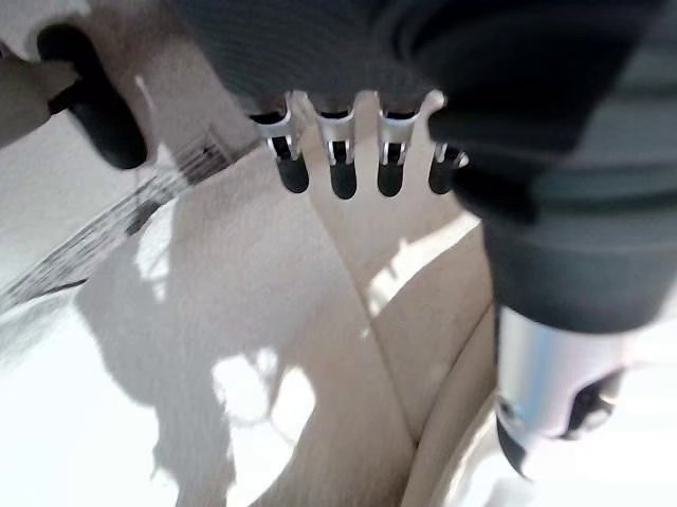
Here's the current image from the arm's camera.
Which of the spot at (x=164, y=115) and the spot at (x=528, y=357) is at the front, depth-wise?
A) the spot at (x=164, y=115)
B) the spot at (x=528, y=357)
B
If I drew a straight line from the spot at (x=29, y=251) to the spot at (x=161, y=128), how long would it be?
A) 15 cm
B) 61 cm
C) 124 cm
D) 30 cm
D
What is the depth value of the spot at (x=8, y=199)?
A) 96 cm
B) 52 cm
B
